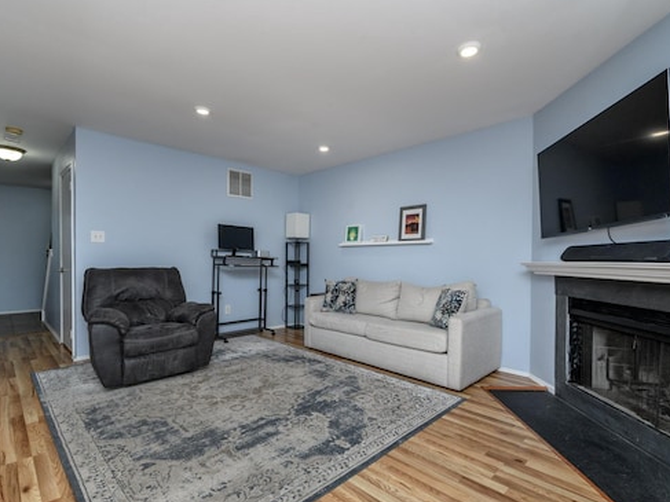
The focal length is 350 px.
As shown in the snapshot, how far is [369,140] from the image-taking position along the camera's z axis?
409 centimetres

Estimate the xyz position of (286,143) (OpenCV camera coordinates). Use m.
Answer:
(-0.57, -1.26, 4.20)

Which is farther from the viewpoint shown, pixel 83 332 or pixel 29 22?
pixel 83 332

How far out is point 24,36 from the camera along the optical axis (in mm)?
2178

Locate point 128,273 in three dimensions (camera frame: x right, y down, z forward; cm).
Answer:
(-212, 23, 360)

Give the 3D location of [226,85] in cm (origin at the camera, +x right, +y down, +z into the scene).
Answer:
(-85, -129, 279)

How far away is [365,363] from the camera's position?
141 inches

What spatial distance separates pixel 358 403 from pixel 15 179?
23.2ft

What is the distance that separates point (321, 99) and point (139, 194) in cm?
248

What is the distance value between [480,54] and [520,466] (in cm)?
247

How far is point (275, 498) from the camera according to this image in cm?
153

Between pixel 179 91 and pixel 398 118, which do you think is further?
pixel 398 118

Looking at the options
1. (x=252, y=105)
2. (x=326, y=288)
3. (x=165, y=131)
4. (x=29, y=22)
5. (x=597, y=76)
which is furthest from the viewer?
(x=326, y=288)

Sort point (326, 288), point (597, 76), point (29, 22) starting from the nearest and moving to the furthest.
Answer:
point (29, 22)
point (597, 76)
point (326, 288)

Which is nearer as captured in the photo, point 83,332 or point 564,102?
point 564,102

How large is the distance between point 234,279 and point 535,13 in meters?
4.33

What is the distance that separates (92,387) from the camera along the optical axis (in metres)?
2.82

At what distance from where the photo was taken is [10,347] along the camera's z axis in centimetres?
404

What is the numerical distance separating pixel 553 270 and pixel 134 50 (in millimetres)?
3306

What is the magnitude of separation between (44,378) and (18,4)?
9.09 feet

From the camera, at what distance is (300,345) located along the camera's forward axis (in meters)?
4.30

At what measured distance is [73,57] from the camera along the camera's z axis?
2392mm

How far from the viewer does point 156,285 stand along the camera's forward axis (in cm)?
371
